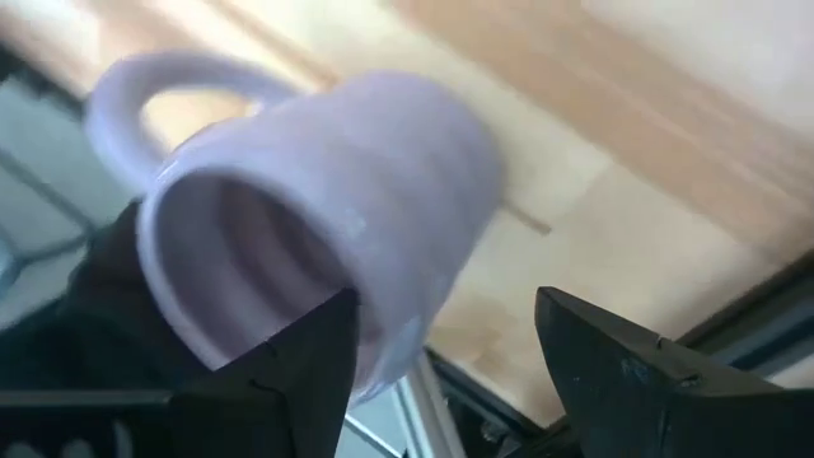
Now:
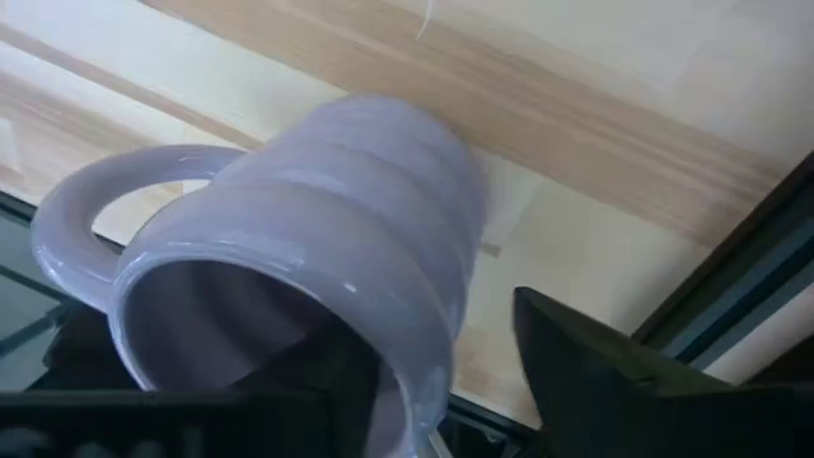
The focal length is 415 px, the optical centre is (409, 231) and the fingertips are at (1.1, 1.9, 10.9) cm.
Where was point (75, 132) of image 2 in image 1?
[143, 25]
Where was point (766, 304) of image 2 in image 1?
out of view
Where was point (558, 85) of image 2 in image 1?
[652, 64]
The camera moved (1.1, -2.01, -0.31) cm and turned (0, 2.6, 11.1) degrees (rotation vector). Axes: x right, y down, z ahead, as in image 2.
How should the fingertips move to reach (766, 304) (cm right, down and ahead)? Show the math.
In image 1: out of view, so can't triangulate
Estimated depth ≈ 14.9 cm
Right of the camera ≈ 13.0 cm
Down from the camera ≈ 2.7 cm
From the fingertips = (right, down, depth) − fingertips = (13.0, 2.7, 14.9) − (1.1, 1.9, 10.9) = (11.9, 0.8, 4.0) cm
Between the fingers? no
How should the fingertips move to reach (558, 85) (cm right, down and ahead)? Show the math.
In image 1: (652, 64)
Lens distortion: small
Corrected for the turn = (652, 64) rotated by (0, -2.6, -11.1) degrees = (592, 27)
Parallax in y = 27 − 85 = -58 px
Pixels from centre = 27 − 231 = -204 px
Depth = (focal length × move down − pixels from centre × move ahead) ÷ parallax = (415 × (-2.01) − (-204) × (-0.31)) ÷ (-58) = (-834.15 − 63.24) ÷ (-58) = -897.39 ÷ (-58) = 15.5 cm
Right of the camera = (x − centre x) × depth ÷ focal length = (558 − 409) × 15.5 ÷ 415 = 5.6 cm
Down from the camera = (y − centre y) × depth ÷ focal length = (85 − 231) × 15.5 ÷ 415 = -5.5 cm
From the fingertips = (right, down, depth) − fingertips = (5.6, -5.5, 15.5) − (1.1, 1.9, 10.9) = (4.5, -7.4, 4.6) cm
Between the fingers? no
